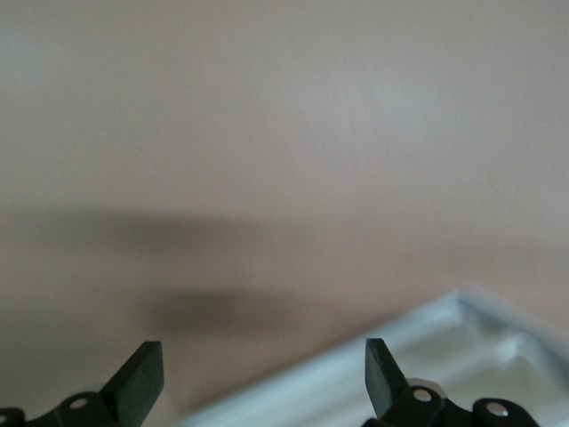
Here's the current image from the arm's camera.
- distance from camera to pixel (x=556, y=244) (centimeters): 30.2
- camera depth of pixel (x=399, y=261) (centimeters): 29.5
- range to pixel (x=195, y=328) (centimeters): 29.3
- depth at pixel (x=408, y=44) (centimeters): 26.3
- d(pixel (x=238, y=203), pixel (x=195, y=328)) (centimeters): 11.5
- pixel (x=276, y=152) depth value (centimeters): 27.1
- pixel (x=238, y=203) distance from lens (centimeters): 27.6
